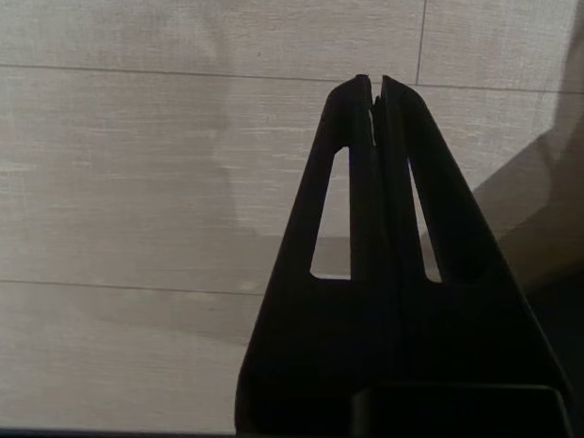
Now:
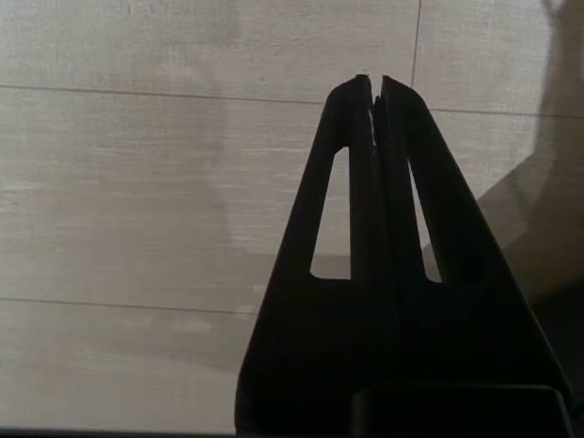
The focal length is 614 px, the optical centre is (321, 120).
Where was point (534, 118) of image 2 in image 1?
[548, 95]
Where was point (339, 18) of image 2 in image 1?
out of view
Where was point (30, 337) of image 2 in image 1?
[27, 318]
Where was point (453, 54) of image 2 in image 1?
[464, 28]
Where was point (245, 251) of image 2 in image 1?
[245, 232]
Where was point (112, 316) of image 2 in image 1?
[110, 297]
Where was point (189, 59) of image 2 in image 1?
[181, 35]
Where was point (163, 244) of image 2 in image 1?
[159, 226]
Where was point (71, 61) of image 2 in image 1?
[56, 37]
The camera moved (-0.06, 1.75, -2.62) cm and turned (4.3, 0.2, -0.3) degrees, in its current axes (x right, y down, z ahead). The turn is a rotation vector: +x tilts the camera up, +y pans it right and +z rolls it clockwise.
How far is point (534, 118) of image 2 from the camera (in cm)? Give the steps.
Match in image 1: (548, 95)
Lens distortion: small
With the camera's turn undone = (548, 95) rotated by (-4.3, -0.2, 0.3) degrees = (546, 142)
Shift in y = 142 - 118 = 24 px
Pixels from centre = 142 - 120 = 22 px
Depth = (focal length * move down - pixels from centre * move ahead) / shift = (614 * 1.75 - 22 * (-2.62)) / 24 = (1074.5 - (-57.64)) / 24 = 1132.14 / 24 = 47.2 cm
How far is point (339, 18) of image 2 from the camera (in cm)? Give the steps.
Match in image 1: out of view, so can't triangulate
Estimated depth ≈ 45.6 cm
